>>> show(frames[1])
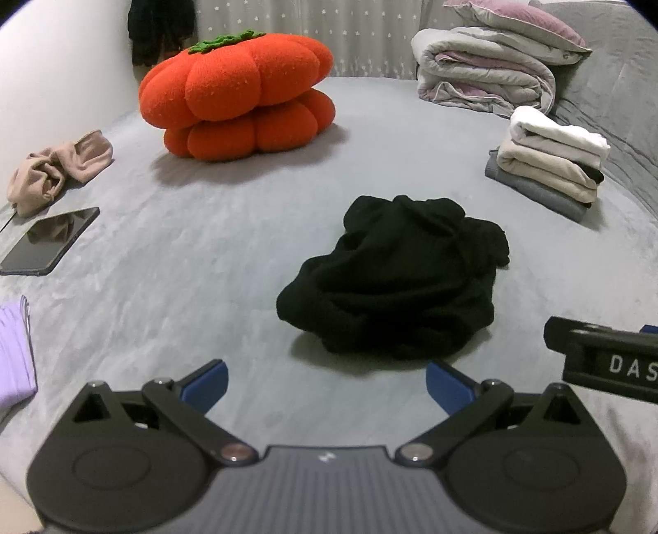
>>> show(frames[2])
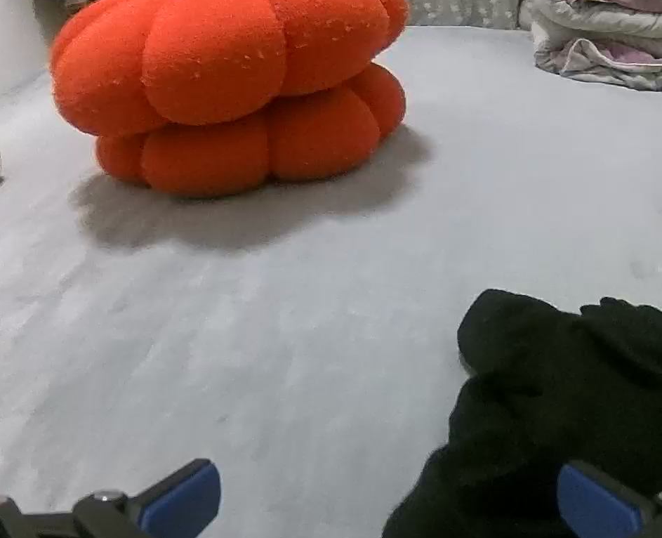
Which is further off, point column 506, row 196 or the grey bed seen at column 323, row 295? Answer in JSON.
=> {"answer": "point column 506, row 196"}
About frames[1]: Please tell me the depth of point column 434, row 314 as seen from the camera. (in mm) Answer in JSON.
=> {"answer_mm": 213}
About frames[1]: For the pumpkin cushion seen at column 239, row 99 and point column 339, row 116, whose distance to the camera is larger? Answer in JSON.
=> {"answer": "point column 339, row 116"}
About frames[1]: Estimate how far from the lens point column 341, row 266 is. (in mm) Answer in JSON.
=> {"answer_mm": 207}
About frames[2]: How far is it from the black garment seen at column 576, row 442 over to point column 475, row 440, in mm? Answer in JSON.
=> {"answer_mm": 41}
